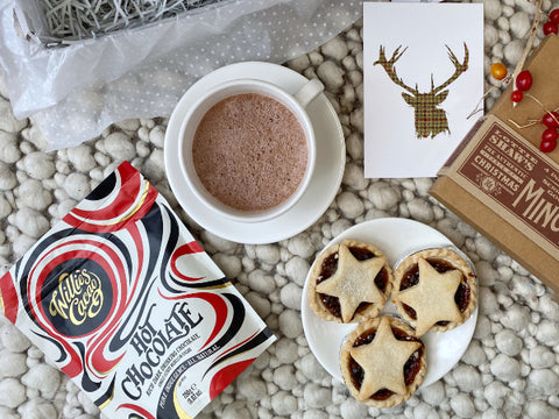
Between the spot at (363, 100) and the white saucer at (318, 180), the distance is 0.090 meters.
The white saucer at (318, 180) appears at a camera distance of 0.702 meters.
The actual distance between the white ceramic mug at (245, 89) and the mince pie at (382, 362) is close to 0.256 meters.
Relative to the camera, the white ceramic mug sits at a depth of 0.662 meters.
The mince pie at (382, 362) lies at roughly 0.709 meters from the camera.
